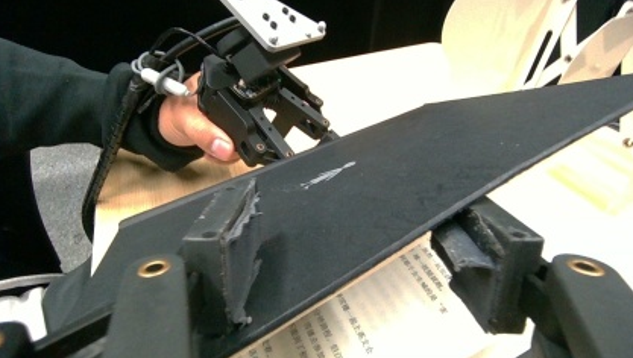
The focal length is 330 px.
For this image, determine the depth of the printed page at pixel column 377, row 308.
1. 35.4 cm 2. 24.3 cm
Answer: 2. 24.3 cm
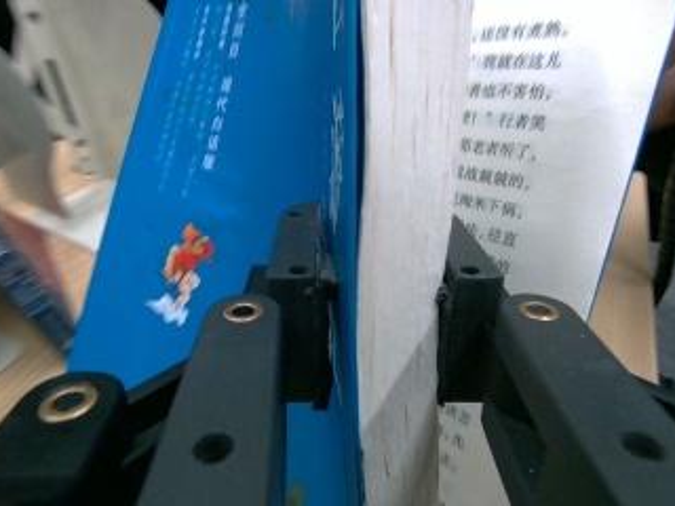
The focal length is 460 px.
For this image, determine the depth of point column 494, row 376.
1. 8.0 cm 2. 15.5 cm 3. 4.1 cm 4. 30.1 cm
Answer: 1. 8.0 cm
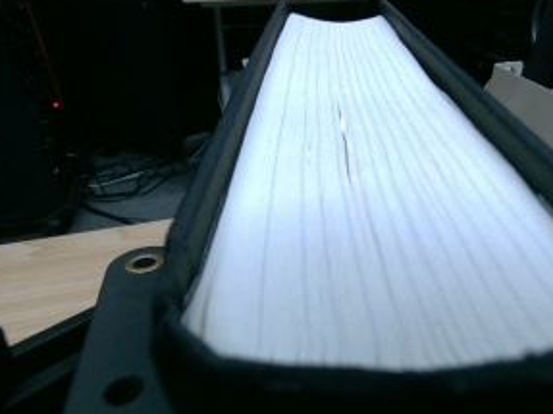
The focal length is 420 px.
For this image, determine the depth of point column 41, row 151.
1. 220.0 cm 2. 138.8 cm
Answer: 2. 138.8 cm
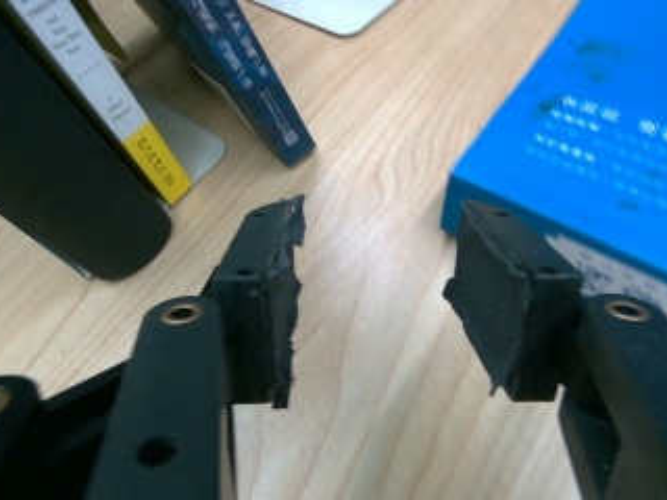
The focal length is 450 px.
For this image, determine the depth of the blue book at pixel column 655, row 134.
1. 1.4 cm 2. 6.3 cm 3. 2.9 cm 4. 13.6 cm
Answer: 4. 13.6 cm
